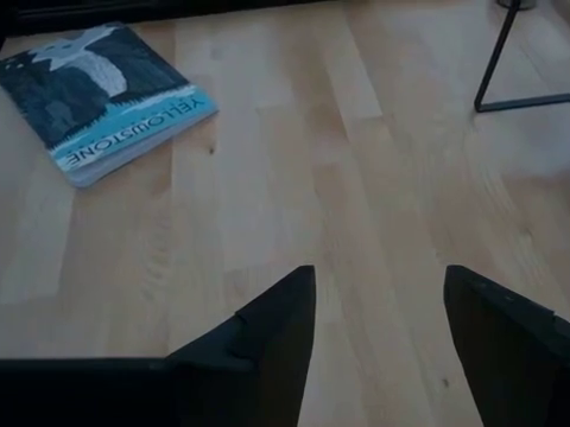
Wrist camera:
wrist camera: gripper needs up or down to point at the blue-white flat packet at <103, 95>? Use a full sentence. To be aimed dead at the blue-white flat packet at <103, 95>, I should move in my camera view up.
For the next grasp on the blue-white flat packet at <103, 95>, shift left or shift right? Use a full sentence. Measured against the claw, the blue-white flat packet at <103, 95> lies left.
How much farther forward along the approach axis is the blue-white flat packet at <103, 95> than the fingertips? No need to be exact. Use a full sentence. In the pointing direction, the distance still to close between the jaws and the blue-white flat packet at <103, 95> is 0.33 metres.
